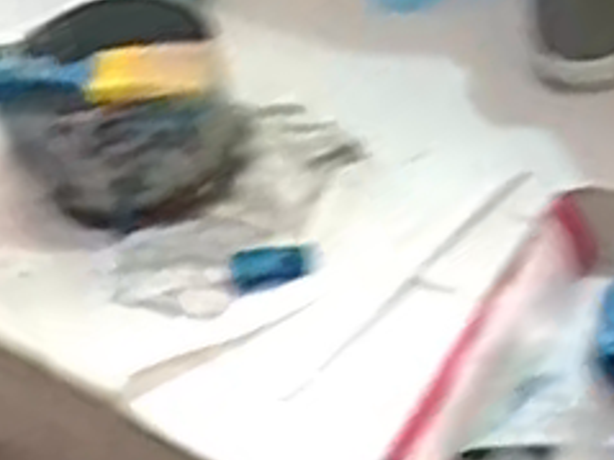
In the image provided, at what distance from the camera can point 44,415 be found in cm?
90.8

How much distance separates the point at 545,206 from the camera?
926 millimetres

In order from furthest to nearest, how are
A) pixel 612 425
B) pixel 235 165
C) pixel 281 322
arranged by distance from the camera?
pixel 235 165, pixel 281 322, pixel 612 425

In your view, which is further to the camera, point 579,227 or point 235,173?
point 235,173

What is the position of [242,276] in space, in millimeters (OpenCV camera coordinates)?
(-37, 27, 964)

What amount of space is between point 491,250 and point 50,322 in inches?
10.59

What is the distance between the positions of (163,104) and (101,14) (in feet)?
0.31

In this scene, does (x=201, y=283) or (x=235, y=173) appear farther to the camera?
(x=235, y=173)

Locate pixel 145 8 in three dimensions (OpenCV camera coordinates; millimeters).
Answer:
(-106, -145, 1065)

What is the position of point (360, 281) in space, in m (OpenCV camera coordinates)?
(0.032, 0.030, 0.946)

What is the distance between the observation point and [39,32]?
1.06 m

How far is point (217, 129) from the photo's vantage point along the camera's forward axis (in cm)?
105.3

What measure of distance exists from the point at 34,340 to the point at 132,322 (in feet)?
0.19

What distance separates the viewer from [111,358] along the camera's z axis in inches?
37.72

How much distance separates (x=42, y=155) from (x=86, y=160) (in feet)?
0.11

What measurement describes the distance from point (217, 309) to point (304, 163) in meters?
0.15

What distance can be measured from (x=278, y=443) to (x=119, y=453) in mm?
90

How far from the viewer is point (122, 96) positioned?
3.300ft

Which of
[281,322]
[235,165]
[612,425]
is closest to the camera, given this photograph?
[612,425]

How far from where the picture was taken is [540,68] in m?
1.09

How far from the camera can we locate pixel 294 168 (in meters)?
1.07

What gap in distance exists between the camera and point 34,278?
1.01 m

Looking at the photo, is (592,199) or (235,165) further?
(235,165)
